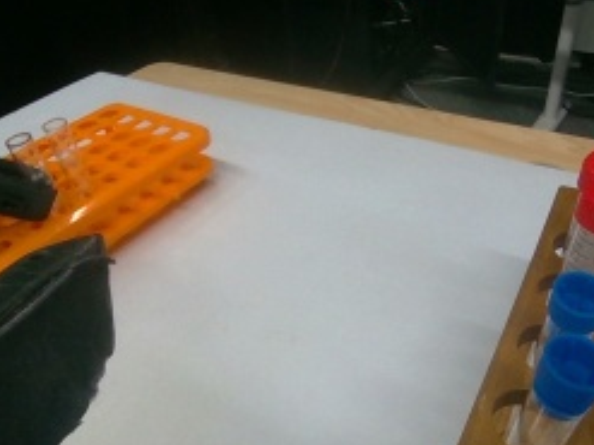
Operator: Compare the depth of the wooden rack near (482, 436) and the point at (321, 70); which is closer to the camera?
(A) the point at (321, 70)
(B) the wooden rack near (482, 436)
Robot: B
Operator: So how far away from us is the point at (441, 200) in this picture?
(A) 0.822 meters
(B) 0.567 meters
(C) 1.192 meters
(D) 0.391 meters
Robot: D
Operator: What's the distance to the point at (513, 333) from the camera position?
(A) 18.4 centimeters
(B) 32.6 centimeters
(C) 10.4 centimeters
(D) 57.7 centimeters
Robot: A
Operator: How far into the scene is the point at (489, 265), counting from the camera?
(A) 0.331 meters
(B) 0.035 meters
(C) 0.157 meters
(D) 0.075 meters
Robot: A
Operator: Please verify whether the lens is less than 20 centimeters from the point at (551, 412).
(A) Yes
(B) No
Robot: A
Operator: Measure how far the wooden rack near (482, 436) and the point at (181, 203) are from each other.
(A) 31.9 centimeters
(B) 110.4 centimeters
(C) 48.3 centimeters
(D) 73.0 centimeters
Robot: A
